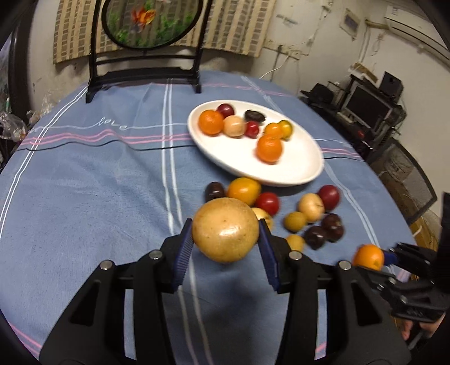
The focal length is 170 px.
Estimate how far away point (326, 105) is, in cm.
105.9
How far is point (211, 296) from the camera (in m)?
0.131
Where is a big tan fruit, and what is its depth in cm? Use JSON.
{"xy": [225, 229], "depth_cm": 10.0}
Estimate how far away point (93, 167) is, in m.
0.192
